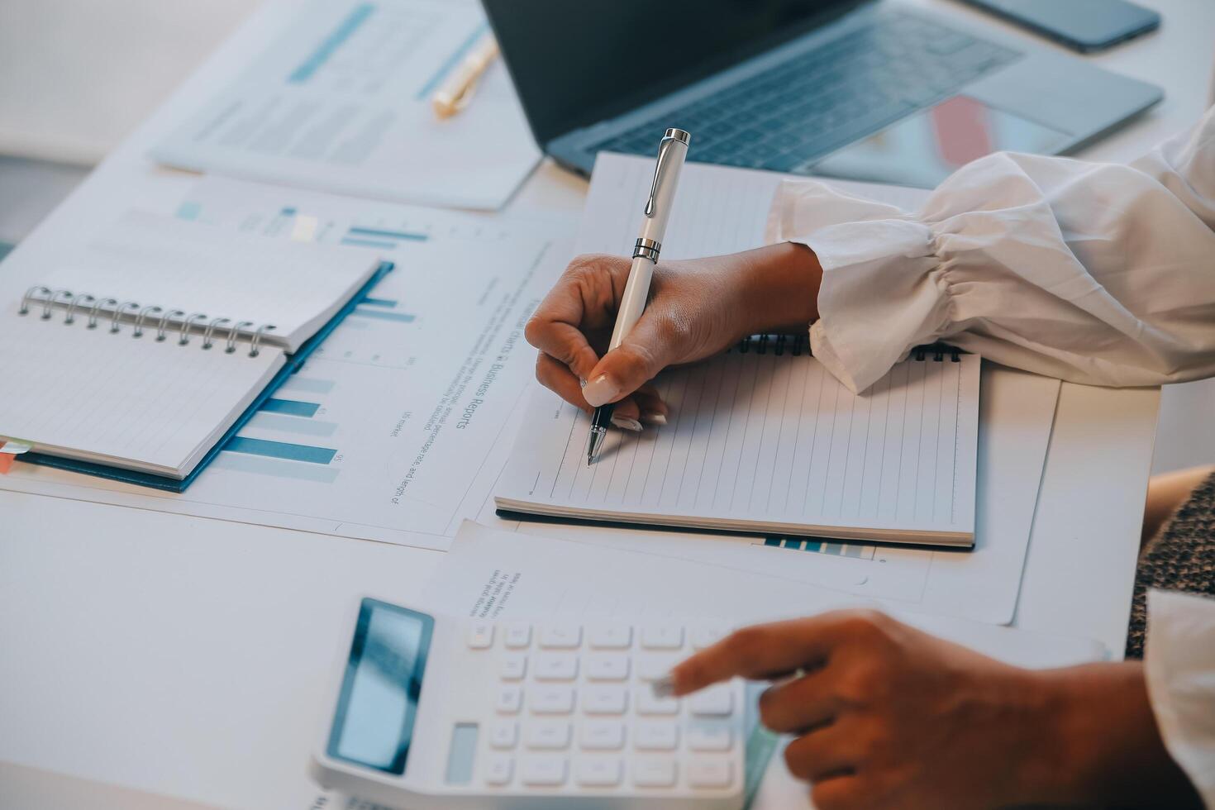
Where along the depth axis is the dark blue notebook cover, counting from the camera? Answer in millimeters. No need to be exact.
660 millimetres
I'd like the distance from the camera to the white pen at x=643, y=263. Answer in millimeters. No need to be exact.
625 millimetres
Work out how far the spiral notebook at x=773, y=450 is from the camera's viewpoint. Answer in millimeters. No need to be exact.
608 millimetres
depth of the spot at x=161, y=614
Answer in millimeters. No need to be exact.
589 millimetres
How far off is the spot at x=43, y=591 from whoever took this picture? Answer in millimeters. No need to be exact.
604 millimetres
please estimate depth for the spot at x=788, y=479
Answer in millimeters. No need to be exact.
596 millimetres
